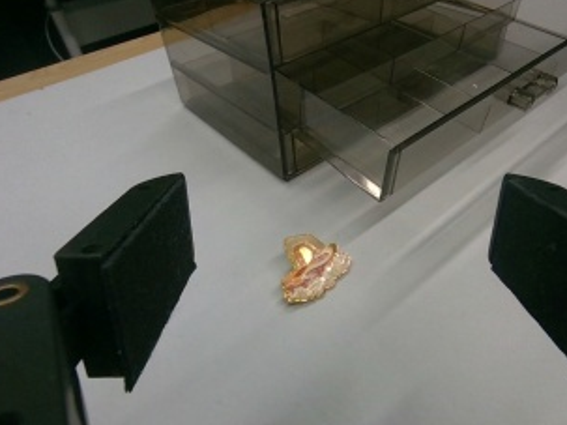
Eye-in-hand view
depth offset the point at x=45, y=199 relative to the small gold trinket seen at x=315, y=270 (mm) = 70
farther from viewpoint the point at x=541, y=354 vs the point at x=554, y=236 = point at x=541, y=354
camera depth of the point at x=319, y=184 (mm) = 248
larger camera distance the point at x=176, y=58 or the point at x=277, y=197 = point at x=176, y=58
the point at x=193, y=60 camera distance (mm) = 269
